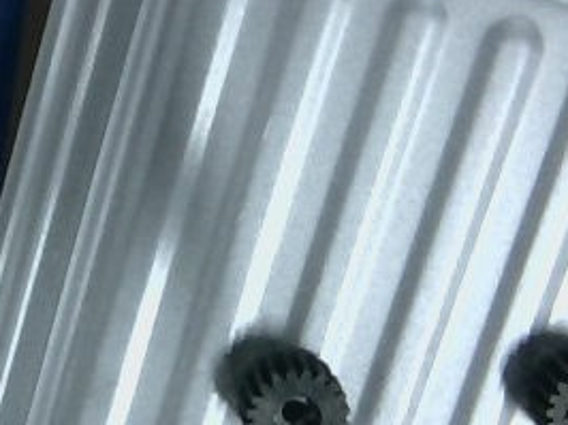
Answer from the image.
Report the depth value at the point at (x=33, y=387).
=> 0.207 m
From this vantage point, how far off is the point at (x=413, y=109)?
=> 0.207 m
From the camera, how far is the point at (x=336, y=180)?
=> 0.208 m
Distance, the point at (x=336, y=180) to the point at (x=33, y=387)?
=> 0.078 m
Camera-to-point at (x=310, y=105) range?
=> 0.204 m
